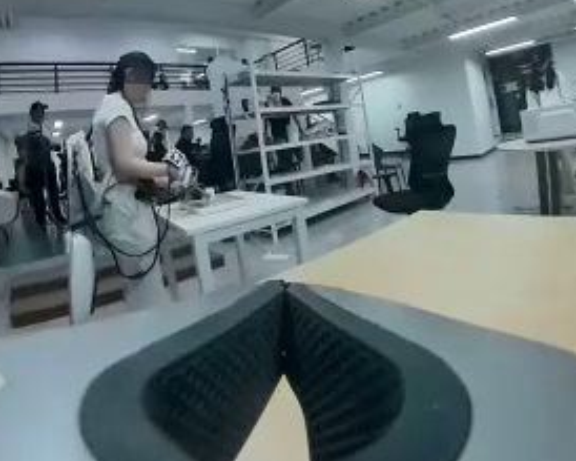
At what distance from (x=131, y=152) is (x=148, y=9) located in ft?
8.232

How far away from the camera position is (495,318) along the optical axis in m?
0.424

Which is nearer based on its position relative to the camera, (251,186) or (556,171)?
(556,171)

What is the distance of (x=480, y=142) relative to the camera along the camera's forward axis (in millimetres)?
4548

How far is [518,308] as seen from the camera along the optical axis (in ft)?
1.393

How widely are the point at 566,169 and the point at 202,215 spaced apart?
304.2 cm

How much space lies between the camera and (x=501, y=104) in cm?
433.5

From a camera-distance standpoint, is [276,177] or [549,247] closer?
[549,247]

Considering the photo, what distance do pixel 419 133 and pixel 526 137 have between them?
88.1cm

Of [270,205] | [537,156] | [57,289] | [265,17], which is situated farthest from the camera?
[265,17]

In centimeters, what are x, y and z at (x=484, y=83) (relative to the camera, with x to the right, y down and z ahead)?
(334.5, -225.9, 439.8)

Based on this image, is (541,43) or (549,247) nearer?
(549,247)

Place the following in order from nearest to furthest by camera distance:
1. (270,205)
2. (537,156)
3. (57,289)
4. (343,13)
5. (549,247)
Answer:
(549,247), (270,205), (537,156), (57,289), (343,13)

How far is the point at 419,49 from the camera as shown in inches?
175.54

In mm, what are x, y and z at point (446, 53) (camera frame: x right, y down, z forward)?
(2617, -2689, 4224)

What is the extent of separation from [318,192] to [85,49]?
6.567 metres

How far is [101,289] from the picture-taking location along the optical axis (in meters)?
2.321

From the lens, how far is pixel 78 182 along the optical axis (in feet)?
3.998

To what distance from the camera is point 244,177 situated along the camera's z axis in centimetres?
380.4

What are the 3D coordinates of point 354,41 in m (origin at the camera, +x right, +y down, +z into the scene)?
(1.088, -2.950, 4.361)

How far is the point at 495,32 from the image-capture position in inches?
152.24

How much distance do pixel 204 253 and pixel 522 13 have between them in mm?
5689

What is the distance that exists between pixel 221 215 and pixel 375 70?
5101mm
